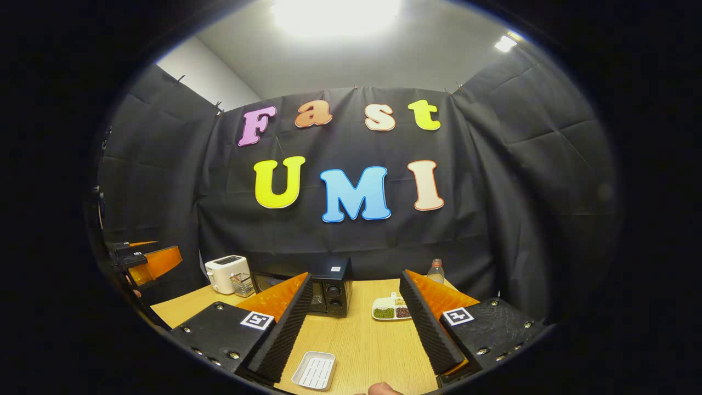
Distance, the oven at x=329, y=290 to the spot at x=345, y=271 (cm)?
9.6
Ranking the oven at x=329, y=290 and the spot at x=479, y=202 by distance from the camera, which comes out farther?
spot at x=479, y=202
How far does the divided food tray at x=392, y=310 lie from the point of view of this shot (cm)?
46.0
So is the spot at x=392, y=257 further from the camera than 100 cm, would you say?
No
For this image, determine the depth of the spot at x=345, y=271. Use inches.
20.7
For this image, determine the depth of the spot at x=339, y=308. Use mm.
451
